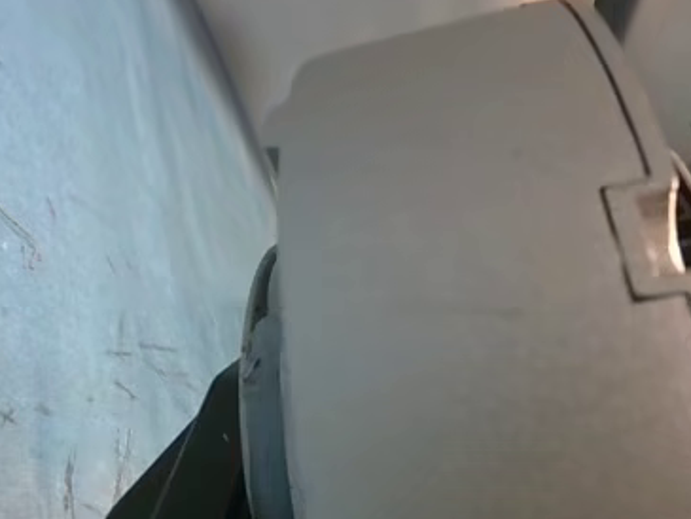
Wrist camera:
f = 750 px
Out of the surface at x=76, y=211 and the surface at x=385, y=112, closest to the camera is the surface at x=385, y=112.
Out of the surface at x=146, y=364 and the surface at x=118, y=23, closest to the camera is the surface at x=146, y=364.
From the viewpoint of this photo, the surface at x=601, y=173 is 6 centimetres away.
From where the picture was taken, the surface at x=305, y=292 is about 7 centimetres away.
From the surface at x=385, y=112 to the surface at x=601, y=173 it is 2 centimetres.
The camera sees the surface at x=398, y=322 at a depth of 6 centimetres.
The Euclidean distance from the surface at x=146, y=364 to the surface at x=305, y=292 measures 21 centimetres.
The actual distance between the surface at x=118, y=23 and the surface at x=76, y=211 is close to 16 centimetres.
